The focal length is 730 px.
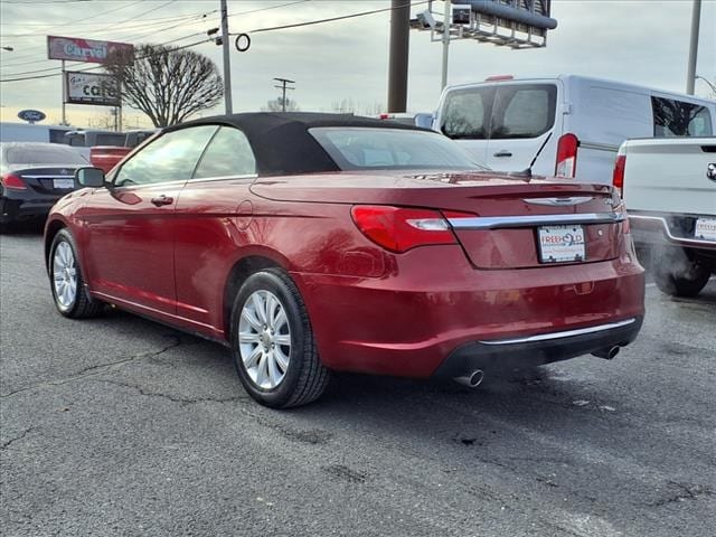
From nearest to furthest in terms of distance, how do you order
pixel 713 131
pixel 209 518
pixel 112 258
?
1. pixel 209 518
2. pixel 112 258
3. pixel 713 131

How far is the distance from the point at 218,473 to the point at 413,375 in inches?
35.2

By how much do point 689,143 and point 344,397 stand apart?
3.89 meters

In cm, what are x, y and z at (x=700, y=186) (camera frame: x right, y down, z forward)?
(280, -67, 597)

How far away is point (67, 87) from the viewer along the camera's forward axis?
215ft

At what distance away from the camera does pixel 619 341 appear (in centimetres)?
354

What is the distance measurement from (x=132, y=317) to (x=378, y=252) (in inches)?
130

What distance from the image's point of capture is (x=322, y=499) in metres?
2.76

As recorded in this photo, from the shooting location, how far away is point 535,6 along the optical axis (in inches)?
1770

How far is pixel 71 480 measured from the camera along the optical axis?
2.91 meters

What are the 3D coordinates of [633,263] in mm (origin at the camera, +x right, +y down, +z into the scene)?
(1406, -26, 3732)

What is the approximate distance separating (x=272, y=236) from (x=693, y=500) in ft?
6.97

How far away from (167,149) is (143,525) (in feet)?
9.29

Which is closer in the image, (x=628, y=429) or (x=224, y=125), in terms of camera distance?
(x=628, y=429)

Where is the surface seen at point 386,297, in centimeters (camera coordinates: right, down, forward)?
(12, 12, 308)

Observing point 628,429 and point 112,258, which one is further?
point 112,258

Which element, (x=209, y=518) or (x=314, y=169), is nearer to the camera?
(x=209, y=518)

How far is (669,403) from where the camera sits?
3881mm

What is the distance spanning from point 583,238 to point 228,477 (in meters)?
1.93

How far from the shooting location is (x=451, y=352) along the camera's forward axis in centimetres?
304

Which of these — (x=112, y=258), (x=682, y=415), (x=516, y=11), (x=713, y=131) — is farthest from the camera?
(x=516, y=11)

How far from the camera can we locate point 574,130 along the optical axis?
7844 millimetres

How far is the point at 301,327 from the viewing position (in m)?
3.44
